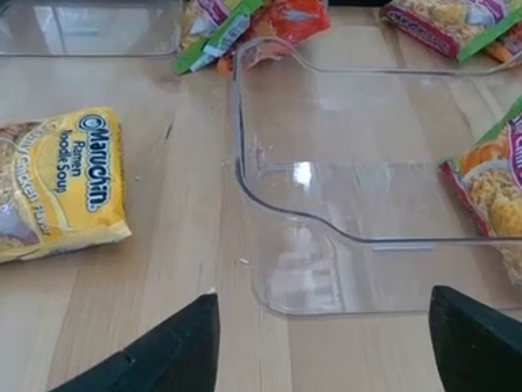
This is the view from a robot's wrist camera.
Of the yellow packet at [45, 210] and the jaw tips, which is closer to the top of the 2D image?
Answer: The yellow packet at [45, 210] is closer to the top edge than the jaw tips.
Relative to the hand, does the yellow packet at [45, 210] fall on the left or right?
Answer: Looks like left.
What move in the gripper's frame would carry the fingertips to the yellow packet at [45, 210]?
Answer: The gripper should go 15.8cm left, 2.3cm down and 17.7cm forward.
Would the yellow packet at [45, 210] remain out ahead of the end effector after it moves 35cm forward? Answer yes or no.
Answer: No.
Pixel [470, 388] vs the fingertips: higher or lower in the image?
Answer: Pixel [470, 388] is lower in the image.
